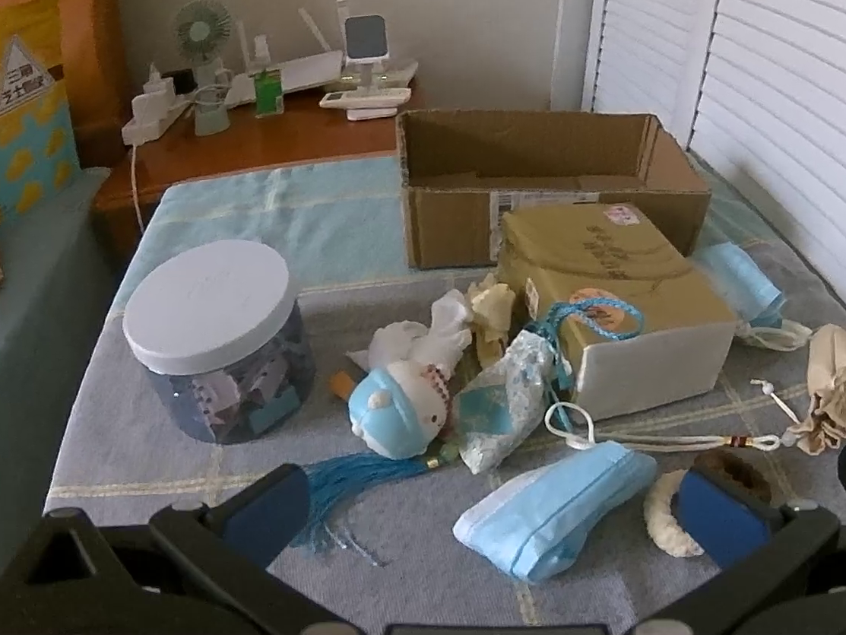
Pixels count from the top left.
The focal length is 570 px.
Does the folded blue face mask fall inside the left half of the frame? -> no
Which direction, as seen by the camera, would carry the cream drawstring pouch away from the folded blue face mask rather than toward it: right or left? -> right
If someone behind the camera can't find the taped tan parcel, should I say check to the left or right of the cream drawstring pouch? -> left
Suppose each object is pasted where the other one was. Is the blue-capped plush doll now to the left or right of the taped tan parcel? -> right
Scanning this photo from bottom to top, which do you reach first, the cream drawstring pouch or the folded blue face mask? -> the folded blue face mask
